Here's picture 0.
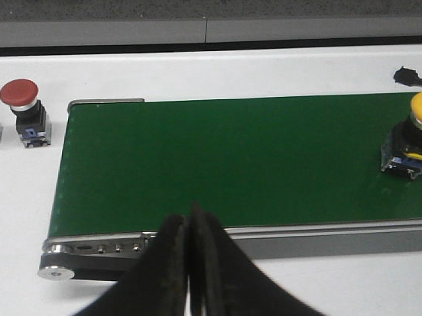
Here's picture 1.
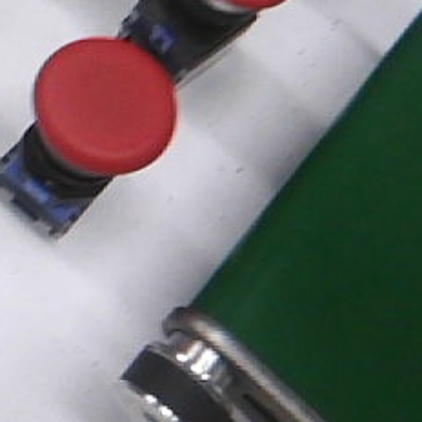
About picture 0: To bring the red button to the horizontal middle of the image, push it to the right.
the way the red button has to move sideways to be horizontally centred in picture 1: right.
